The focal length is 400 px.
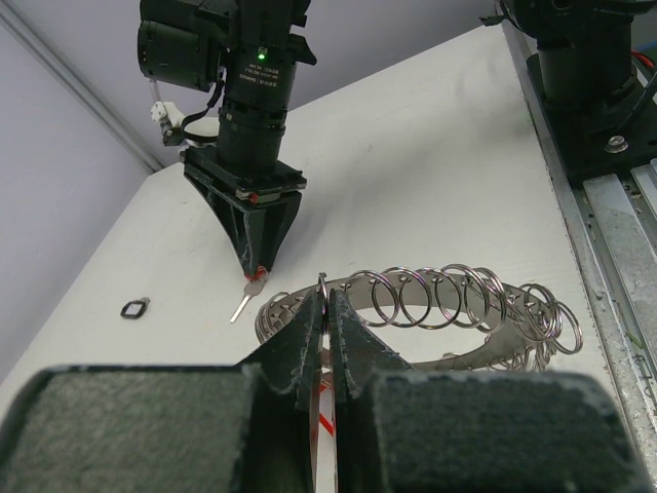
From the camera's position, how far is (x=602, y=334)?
22.5 centimetres

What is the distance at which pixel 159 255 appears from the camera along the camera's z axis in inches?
22.28

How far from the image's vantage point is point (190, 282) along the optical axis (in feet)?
1.554

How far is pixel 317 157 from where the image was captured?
52.2 cm

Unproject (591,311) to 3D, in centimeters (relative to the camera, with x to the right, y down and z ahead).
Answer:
(15.3, 3.6, 23.2)

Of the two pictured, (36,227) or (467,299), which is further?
(36,227)

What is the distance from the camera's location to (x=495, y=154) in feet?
1.187

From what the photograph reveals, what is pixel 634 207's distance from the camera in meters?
0.266

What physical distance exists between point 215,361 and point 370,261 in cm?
16.7

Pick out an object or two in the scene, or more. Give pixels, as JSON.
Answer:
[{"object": "keyring", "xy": [441, 303]}]

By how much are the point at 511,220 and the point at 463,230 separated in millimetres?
36

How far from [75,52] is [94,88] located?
0.068m

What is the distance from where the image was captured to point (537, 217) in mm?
295

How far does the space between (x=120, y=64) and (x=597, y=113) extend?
2.487 feet

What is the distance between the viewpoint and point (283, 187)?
0.358 m

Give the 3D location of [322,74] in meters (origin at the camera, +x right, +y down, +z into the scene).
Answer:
(-0.010, -0.296, 0.676)

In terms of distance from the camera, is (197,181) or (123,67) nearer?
(197,181)

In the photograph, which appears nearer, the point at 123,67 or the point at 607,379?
the point at 607,379
